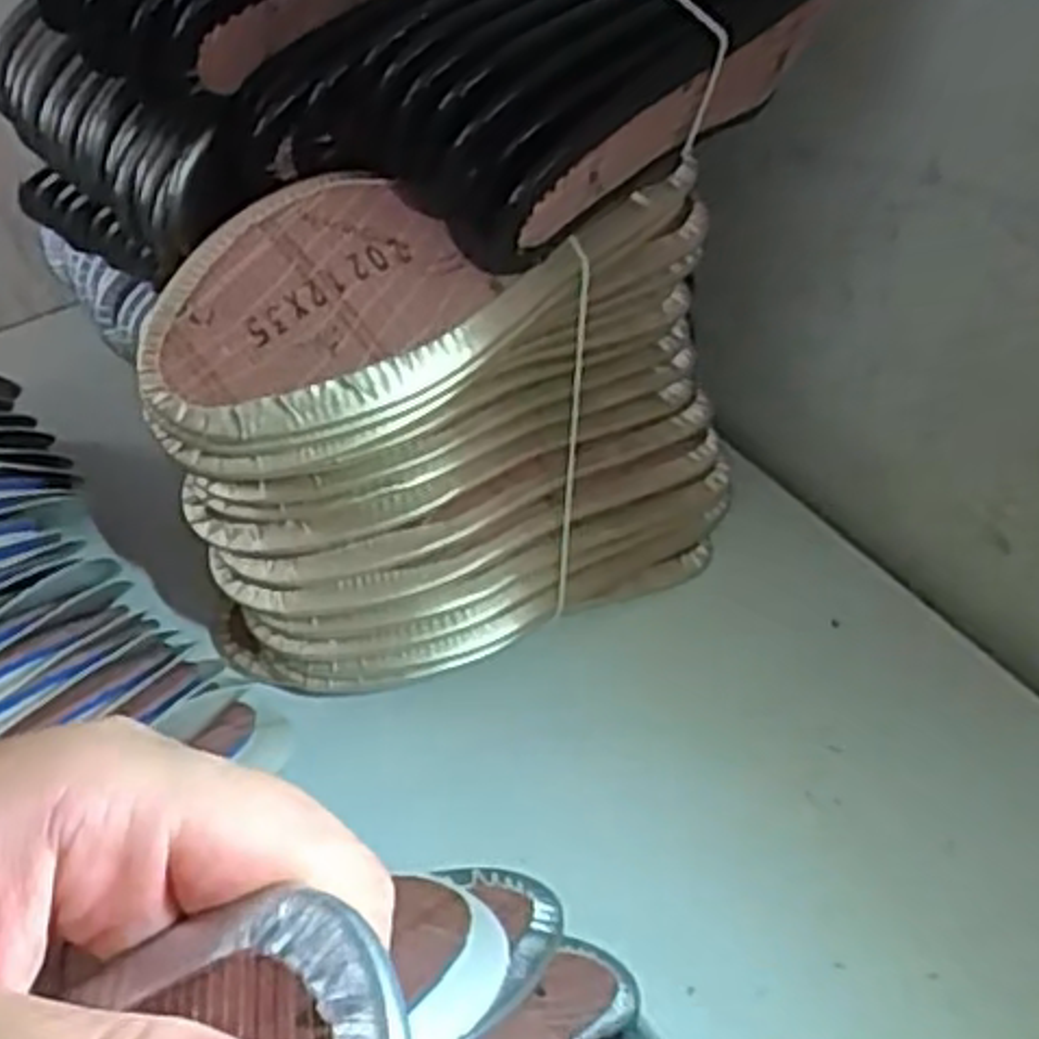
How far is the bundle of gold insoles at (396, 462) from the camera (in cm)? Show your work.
Edges: (148, 428), (716, 431)
Actual size ~ 20.4 cm
Apparent size = sqrt((716 - 148)**2 + (431 - 428)**2) = 568 px
Focal length ~ 1220 px
Distance = focal length * actual size / apparent size = 1220 * 20.4 / 568 = 43.8 cm
